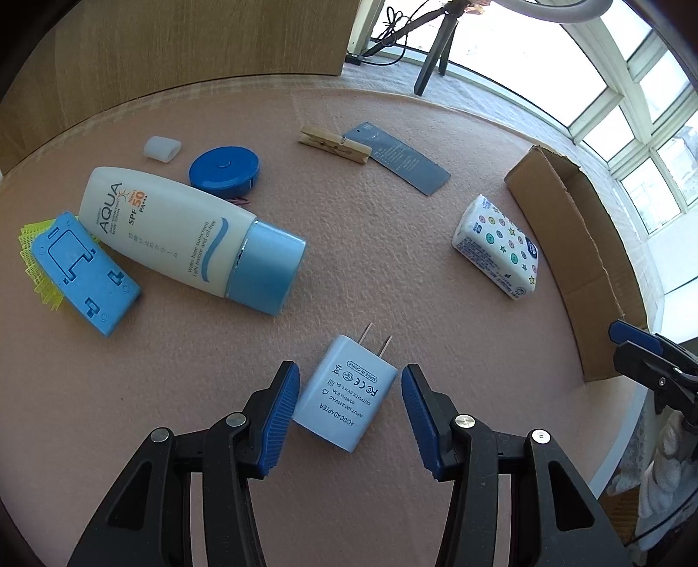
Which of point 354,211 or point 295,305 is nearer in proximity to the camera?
point 295,305

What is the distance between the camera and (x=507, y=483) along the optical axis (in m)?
0.14

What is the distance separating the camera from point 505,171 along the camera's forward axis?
27.1cm

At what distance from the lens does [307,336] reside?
0.468ft

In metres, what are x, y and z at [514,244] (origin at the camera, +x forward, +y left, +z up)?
(0.176, -0.126, 0.040)

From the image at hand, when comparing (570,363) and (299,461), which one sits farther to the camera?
(570,363)

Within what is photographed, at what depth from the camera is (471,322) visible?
0.574 ft

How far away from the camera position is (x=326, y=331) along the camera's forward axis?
14.7 centimetres

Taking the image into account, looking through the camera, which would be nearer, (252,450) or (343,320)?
(252,450)

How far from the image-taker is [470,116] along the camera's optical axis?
0.31 metres

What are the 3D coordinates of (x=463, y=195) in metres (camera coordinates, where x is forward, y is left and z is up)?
(0.222, -0.105, 0.095)

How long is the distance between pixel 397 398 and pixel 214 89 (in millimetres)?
341

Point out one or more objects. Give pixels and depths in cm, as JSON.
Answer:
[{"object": "pale blue AC adapter", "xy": [345, 397], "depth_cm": 11.4}, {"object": "sunscreen bottle", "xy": [175, 227], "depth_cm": 10.3}]

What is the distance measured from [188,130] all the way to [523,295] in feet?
1.03

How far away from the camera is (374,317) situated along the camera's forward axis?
157 millimetres

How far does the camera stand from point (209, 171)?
0.477 ft

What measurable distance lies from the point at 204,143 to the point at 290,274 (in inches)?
6.09

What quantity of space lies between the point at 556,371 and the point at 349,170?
0.25 m
